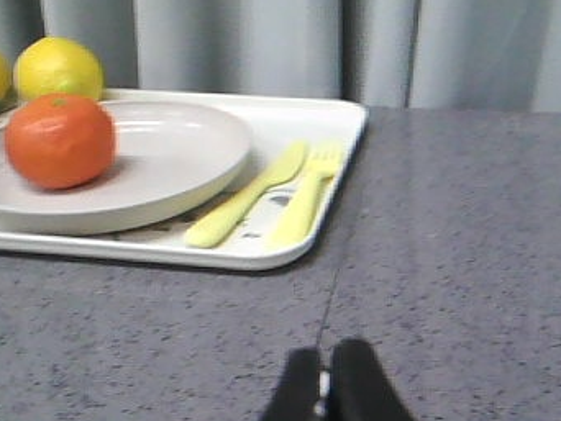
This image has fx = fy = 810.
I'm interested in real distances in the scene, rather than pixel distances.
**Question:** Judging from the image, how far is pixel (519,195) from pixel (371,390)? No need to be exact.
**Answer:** Roughly 47 centimeters

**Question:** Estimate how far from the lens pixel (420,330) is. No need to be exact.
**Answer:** Roughly 41 centimeters

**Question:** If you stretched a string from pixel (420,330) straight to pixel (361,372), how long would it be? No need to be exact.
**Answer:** Roughly 31 centimeters

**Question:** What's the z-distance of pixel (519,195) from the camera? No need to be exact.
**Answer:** Roughly 54 centimeters

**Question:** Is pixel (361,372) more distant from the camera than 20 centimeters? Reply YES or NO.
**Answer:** NO

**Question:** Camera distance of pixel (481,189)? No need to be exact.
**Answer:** Roughly 55 centimeters

